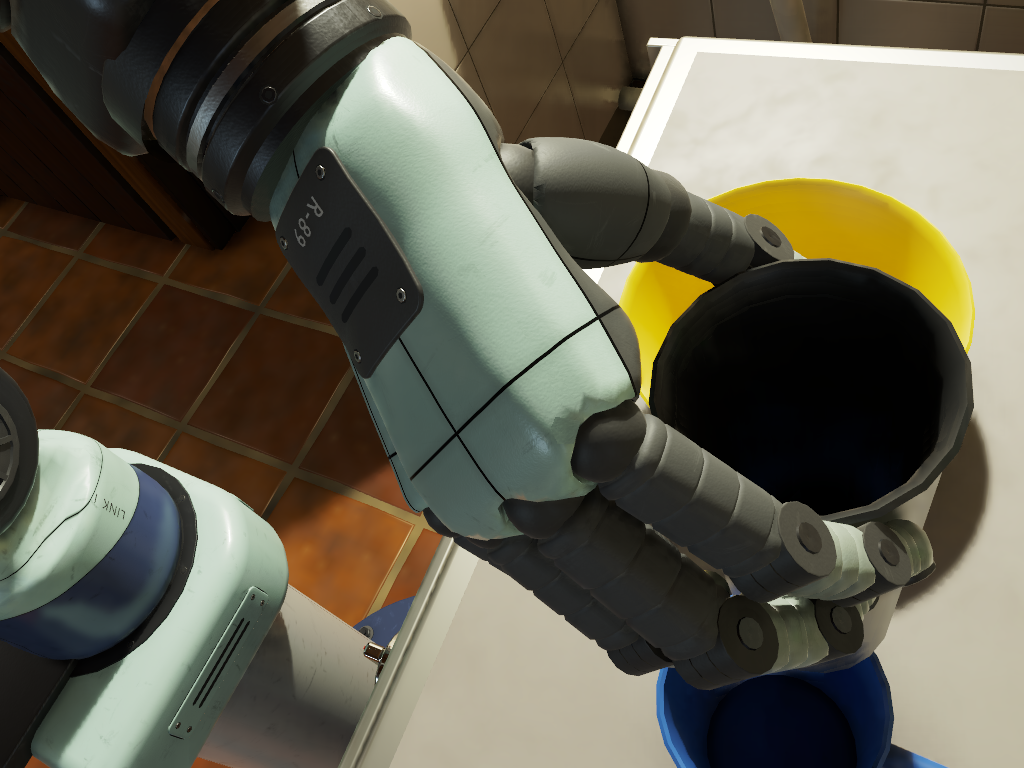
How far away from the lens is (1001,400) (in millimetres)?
503

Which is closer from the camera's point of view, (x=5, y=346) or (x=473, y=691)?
(x=473, y=691)

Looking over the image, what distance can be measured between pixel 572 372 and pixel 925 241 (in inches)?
15.59

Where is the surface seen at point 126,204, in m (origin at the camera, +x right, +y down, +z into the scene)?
(-0.827, -0.385, 1.991)

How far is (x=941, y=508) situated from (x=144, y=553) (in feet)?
1.647

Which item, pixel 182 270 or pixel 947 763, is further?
pixel 182 270

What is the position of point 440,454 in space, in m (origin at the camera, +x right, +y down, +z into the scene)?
(-0.015, 0.014, 0.189)

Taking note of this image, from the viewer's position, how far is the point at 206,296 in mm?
1960

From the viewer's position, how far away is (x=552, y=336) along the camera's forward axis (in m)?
0.168

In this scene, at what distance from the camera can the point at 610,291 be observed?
0.612 m

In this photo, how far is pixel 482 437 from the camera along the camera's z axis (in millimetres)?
177

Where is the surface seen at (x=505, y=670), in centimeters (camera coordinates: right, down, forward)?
(-0.4, 15.5, 50.3)

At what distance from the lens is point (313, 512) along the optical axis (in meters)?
1.610

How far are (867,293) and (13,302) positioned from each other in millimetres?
2266

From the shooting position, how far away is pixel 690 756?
1.303ft

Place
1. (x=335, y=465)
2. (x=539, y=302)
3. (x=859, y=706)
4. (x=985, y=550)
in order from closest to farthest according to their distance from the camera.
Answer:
1. (x=539, y=302)
2. (x=859, y=706)
3. (x=985, y=550)
4. (x=335, y=465)

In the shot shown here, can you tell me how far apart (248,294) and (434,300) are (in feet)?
6.021

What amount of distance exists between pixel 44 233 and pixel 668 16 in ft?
5.083

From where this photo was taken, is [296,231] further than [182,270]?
No

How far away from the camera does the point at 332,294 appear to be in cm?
19.9

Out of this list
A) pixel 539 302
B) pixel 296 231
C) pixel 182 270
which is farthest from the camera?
pixel 182 270

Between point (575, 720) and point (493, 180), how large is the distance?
369 mm

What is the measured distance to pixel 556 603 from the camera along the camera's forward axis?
0.202m
